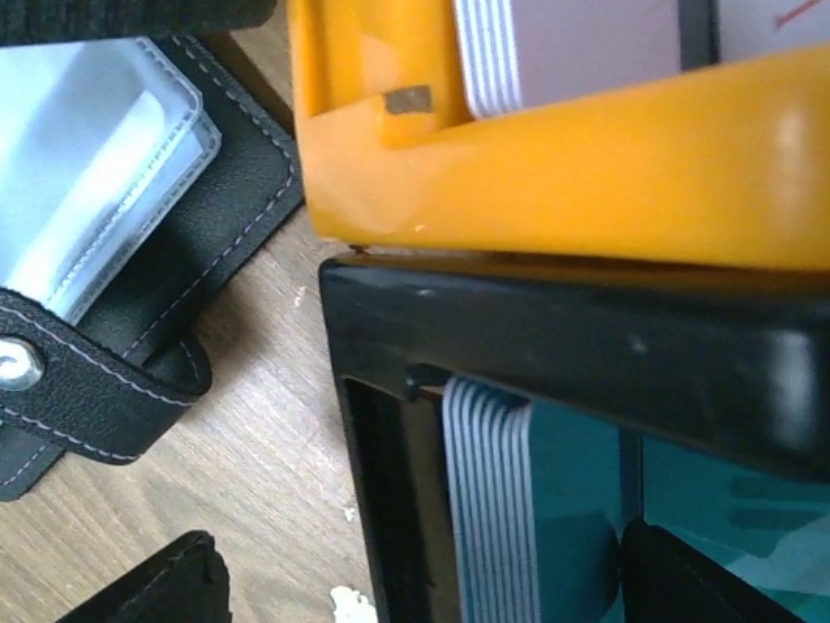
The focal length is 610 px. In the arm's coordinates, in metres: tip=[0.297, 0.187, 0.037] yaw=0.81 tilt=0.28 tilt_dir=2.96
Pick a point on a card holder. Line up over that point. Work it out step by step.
Card holder: pixel (133, 343)
Going straight down, the gripper lands at: (424, 562)
Error right in the picture ≈ -0.060 m
Error up in the picture ≈ 0.030 m
Picture right, in the arm's axes = (cos(yaw), sin(yaw)) = (cos(0.81), sin(0.81)) = (0.689, 0.724)
Picture up, in the arm's axes = (-sin(yaw), cos(yaw)) = (-0.724, 0.689)
Move = error right × picture right + error up × picture up = -0.060 × (0.689, 0.724) + 0.030 × (-0.724, 0.689) = (-0.063, -0.023) m
New position = tip + move = (0.297, 0.187) + (-0.063, -0.023) = (0.234, 0.164) m
Distance to move = √((-0.063)² + (-0.023)²) = 0.067 m
Lined up before moving (within 0.02 m)? 0.067 ≥ 0.02, so no
